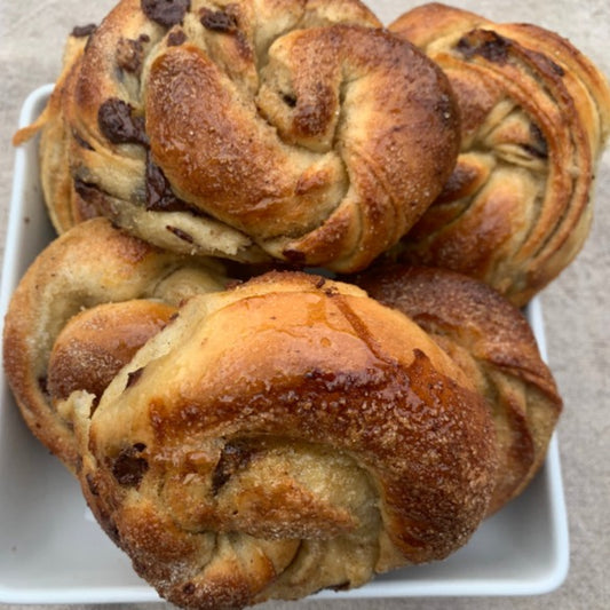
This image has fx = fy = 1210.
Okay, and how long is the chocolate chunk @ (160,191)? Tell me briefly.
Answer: Estimated 1.7 cm.
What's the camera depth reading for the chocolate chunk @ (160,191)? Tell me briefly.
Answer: 34.9 cm or so.
